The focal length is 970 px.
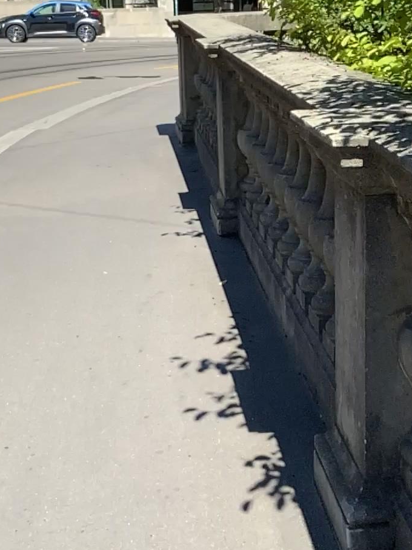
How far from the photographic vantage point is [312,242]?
3329 millimetres

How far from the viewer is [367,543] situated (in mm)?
2326

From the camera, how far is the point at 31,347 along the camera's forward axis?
395 centimetres

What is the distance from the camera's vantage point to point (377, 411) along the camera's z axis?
7.79 feet

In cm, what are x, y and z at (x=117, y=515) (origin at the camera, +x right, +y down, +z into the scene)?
(-24, 65, 265)

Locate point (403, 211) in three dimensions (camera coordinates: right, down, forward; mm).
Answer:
(454, -146, 2213)

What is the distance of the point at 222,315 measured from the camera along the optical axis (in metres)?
4.26

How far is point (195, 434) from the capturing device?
3140mm

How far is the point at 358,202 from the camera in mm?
2314

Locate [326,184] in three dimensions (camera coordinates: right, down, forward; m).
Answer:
(0.33, -0.25, 2.67)

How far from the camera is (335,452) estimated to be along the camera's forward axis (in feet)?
8.58

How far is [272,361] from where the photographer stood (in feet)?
12.2
